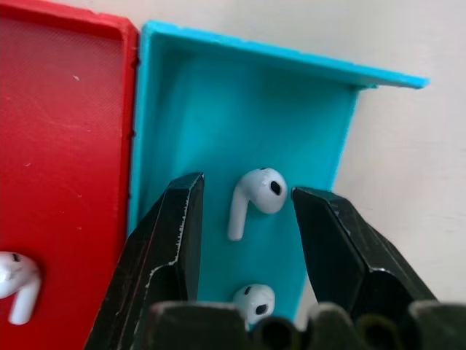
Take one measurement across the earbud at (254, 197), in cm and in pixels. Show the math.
Real size ≈ 2.5 cm
Edges: (229, 216), (283, 177)
Size in the image = √((283 − 229)² + (216 − 177)²) = 67 px
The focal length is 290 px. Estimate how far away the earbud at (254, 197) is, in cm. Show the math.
Distance = focal length × real size ÷ size in the image = 290 × 2.5 ÷ 67 = 10.8 cm
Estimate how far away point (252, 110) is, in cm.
10.2
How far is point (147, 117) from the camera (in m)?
0.08
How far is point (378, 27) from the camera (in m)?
0.10
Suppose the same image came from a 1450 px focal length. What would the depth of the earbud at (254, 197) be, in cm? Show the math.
Distance = focal length × real size ÷ size in the image = 1450 × 2.5 ÷ 67 = 54.1 cm
